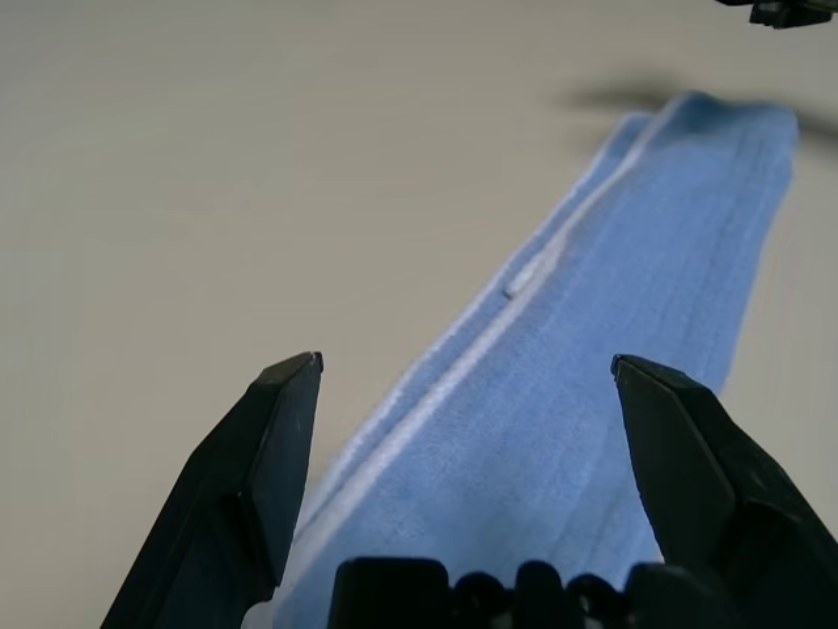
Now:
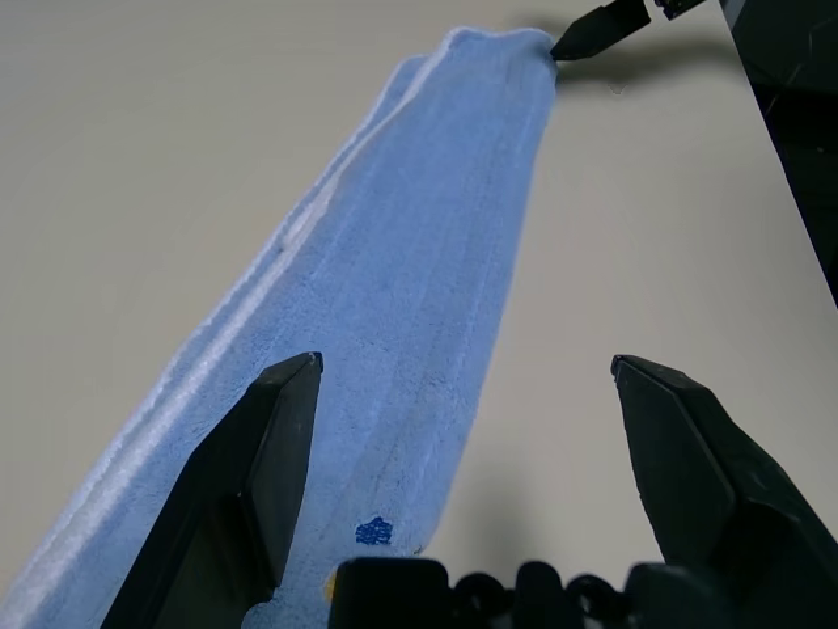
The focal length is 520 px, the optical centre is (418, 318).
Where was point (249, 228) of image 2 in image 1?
[476, 267]
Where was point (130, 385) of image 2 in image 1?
[368, 391]
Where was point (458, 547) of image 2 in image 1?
hidden
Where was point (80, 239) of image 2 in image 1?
[335, 249]
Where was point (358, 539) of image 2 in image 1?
hidden
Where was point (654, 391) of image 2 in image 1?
on the gripper
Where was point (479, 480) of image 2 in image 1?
hidden
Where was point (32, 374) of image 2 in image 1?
hidden
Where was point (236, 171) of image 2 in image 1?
[467, 208]
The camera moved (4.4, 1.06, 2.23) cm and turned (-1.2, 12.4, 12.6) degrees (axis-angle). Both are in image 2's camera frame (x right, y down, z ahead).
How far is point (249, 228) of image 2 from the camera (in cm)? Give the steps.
Same point in image 1: (476, 267)
Lens distortion: small
Without the rotation = (476, 267) rotated by (1.2, -12.4, -12.6) degrees = (350, 257)
Disparity in x = 350 - 249 = 101 px
Pixels from centre = 350 - 418 = -68 px
Depth = (focal length × move right - pixels from centre × move ahead) / disparity = (520 × 4.4 - (-68) × 2.23) / 101 = (2288 - (-151.64)) / 101 = 2439.64 / 101 = 24.2 cm
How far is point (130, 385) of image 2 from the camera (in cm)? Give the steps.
Same point in image 1: (368, 391)
Lens distortion: small
Without the rotation = (368, 391) rotated by (1.2, -12.4, -12.6) degrees = (268, 405)
Disparity in x = 268 - 130 = 138 px
Pixels from centre = 268 - 418 = -150 px
Depth = (focal length × move right - pixels from centre × move ahead) / disparity = (520 × 4.4 - (-150) × 2.23) / 138 = (2288 - (-334.5)) / 138 = 2622.5 / 138 = 19.0 cm
